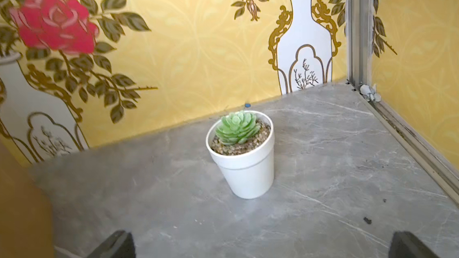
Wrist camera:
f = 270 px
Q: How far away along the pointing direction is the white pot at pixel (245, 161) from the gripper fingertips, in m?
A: 0.209 m
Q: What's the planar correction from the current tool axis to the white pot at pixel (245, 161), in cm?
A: left: 1.7 cm / down: 14.3 cm
